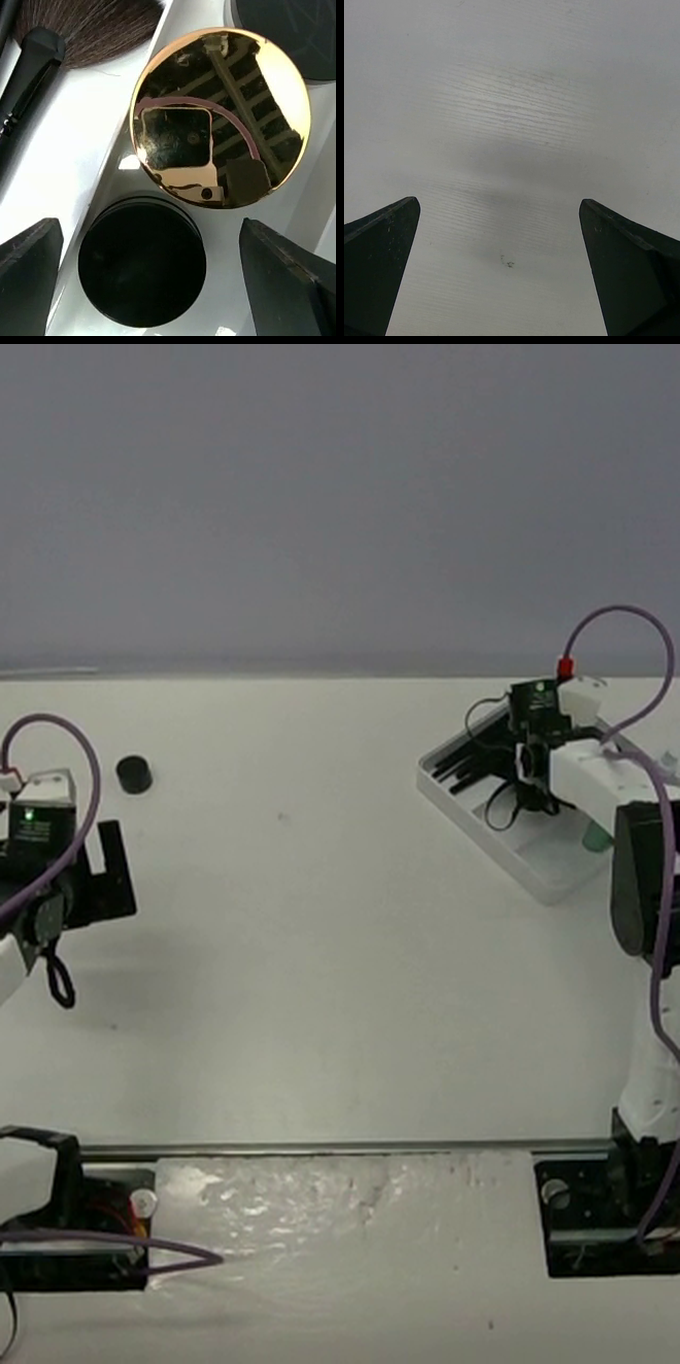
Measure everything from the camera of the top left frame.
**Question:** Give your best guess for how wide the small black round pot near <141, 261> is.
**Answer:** Around 44 mm.

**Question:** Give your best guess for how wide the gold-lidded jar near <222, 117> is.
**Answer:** Around 54 mm.

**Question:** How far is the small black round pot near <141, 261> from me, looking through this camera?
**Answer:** Around 140 mm.

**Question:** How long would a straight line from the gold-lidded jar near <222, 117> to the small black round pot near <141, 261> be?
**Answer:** Around 56 mm.

